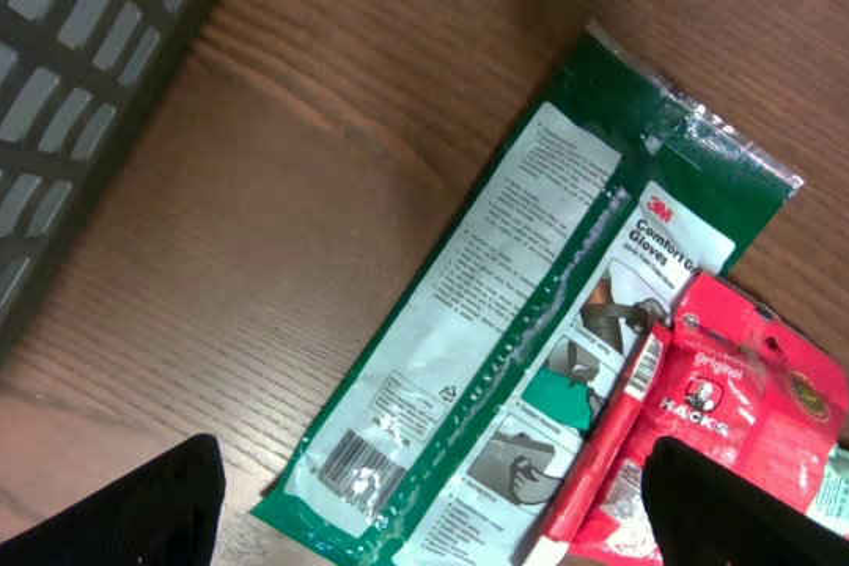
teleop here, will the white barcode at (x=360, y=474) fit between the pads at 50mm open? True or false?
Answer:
true
